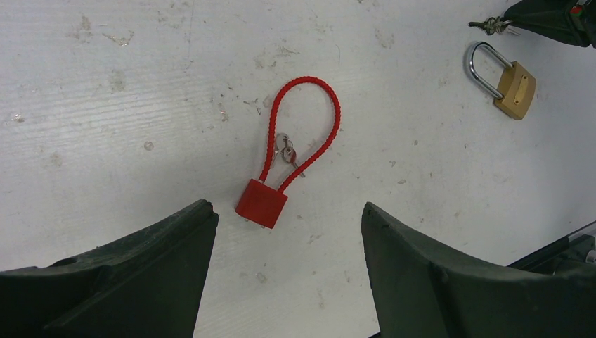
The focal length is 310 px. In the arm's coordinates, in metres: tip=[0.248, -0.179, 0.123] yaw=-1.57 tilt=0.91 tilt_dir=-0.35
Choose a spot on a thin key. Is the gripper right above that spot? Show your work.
Thin key: pixel (288, 153)
Where the gripper would land: (235, 186)
Error right in the picture ≈ 0.046 m
Error up in the picture ≈ 0.028 m
Picture right, in the arm's axes = (cos(yaw), sin(yaw)) = (cos(-1.57), sin(-1.57)) = (0.001, -1.000)
Picture up, in the arm's axes = (-sin(yaw), cos(yaw)) = (1.000, 0.001)
Move = error right × picture right + error up × picture up = 0.046 × (0.001, -1.000) + 0.028 × (1.000, 0.001) = (0.028, -0.046) m
New position = tip + move = (0.248, -0.179) + (0.028, -0.046) = (0.276, -0.225) m
Distance to move = √(0.028² + (-0.046)²) = 0.054 m
Lined up (within 0.02 m)? 0.054 ≥ 0.02, so no
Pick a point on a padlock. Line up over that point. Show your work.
Padlock: pixel (514, 94)
Where the gripper would land: (235, 186)
Error right in the picture ≈ 0.331 m
Error up in the picture ≈ 0.102 m
Picture right, in the arm's axes = (cos(yaw), sin(yaw)) = (cos(-1.57), sin(-1.57)) = (0.001, -1.000)
Picture up, in the arm's axes = (-sin(yaw), cos(yaw)) = (1.000, 0.001)
Move = error right × picture right + error up × picture up = 0.331 × (0.001, -1.000) + 0.102 × (1.000, 0.001) = (0.102, -0.331) m
New position = tip + move = (0.248, -0.179) + (0.102, -0.331) = (0.350, -0.510) m
Distance to move = √(0.102² + (-0.331)²) = 0.346 m
Lined up already (within 0.02 m)? 0.346 ≥ 0.02, so no
